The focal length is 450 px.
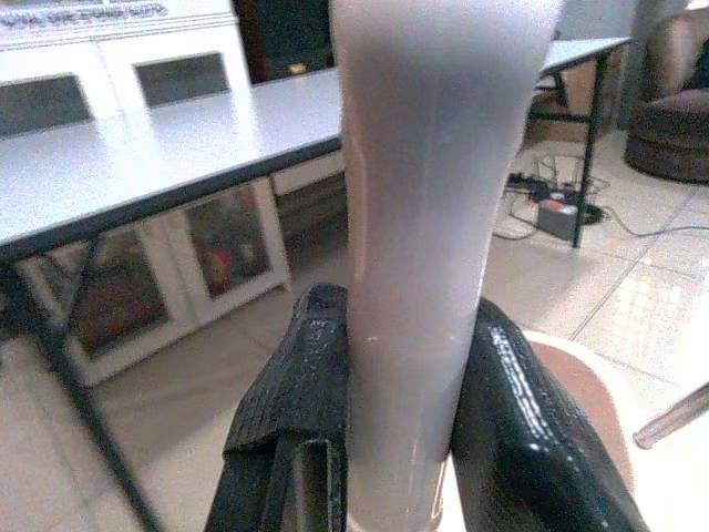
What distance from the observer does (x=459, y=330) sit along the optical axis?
6.7 cm

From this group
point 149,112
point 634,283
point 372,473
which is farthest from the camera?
point 634,283

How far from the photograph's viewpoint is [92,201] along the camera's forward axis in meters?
0.466

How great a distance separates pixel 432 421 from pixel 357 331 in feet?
0.068

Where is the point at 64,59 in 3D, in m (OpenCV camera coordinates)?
(-0.623, -0.441, 0.952)

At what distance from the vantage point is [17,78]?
0.910 meters

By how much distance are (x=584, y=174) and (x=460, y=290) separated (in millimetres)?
1478

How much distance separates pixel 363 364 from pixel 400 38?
4.9cm

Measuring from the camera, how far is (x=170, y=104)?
3.454 feet

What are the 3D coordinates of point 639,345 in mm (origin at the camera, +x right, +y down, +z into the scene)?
(659, 184, 1045)

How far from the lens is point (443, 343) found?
2.63 inches

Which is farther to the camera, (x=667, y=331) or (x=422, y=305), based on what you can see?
(x=667, y=331)

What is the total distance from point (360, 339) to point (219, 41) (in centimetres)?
128.7

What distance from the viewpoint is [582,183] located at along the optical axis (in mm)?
1368

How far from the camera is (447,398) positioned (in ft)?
0.242

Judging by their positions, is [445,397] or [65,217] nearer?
[445,397]

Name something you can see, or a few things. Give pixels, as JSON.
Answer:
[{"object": "pale broom handle", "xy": [427, 222]}]

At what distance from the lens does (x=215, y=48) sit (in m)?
1.153
